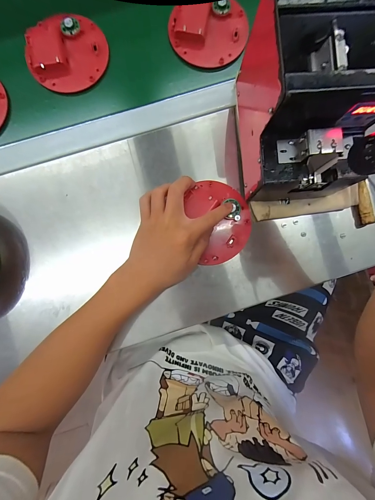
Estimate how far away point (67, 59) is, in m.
0.333
